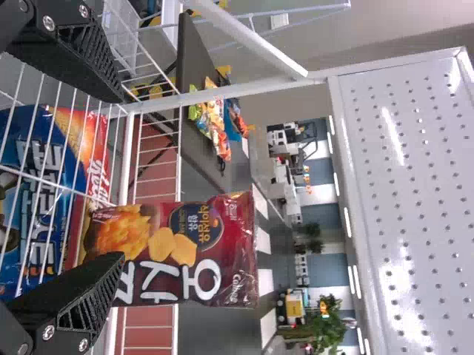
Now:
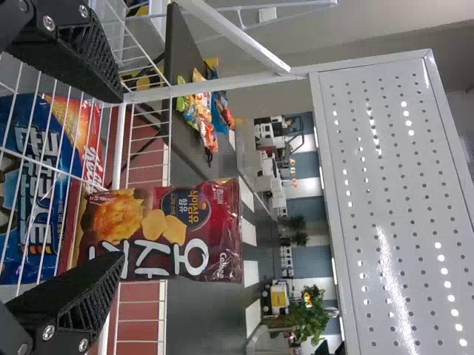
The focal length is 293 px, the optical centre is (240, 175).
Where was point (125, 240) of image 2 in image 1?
[130, 262]
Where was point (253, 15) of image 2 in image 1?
[265, 22]
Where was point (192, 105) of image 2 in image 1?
[204, 113]
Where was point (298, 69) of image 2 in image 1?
[316, 73]
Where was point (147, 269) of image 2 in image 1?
[154, 293]
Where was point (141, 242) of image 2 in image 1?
[147, 263]
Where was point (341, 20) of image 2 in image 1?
[356, 24]
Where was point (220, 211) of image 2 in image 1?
[233, 228]
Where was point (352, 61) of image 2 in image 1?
[375, 63]
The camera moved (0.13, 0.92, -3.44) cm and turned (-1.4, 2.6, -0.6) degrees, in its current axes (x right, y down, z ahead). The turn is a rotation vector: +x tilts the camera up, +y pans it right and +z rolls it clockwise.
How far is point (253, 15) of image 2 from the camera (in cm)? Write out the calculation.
Match in image 1: (265, 22)
Lens distortion: small
With the camera's turn undone = (265, 22) rotated by (1.4, -2.6, 0.6) degrees = (254, 13)
Parallax in y = 13 − 15 = -2 px, too small to triangulate
Estimated depth ≈ 199.0 cm
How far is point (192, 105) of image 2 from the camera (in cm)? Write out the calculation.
Match in image 1: (204, 113)
Lens distortion: small
With the camera's turn undone = (204, 113) rotated by (1.4, -2.6, 0.6) degrees = (191, 105)
Parallax in x = 191 − 192 = -1 px, too small to triangulate
Estimated depth ≈ 135.5 cm
